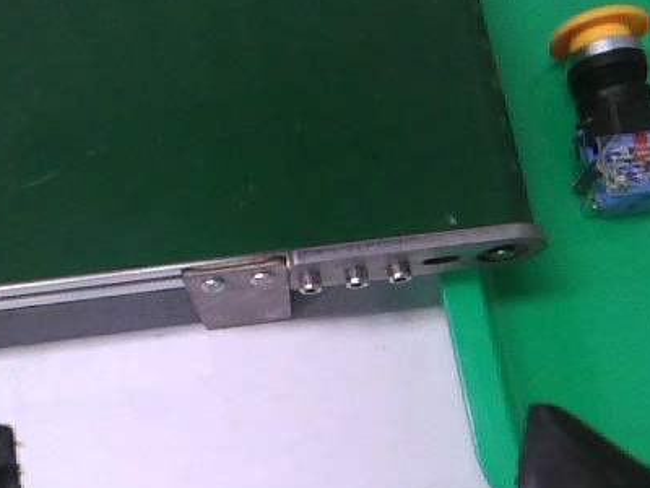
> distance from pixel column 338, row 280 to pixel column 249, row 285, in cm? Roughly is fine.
roughly 3 centimeters
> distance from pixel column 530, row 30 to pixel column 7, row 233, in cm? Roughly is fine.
roughly 24 centimeters
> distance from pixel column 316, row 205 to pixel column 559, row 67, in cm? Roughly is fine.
roughly 15 centimeters
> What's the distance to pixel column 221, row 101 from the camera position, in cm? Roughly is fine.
roughly 28 centimeters
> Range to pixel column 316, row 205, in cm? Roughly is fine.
roughly 26 centimeters
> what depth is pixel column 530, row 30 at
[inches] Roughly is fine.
roughly 14 inches
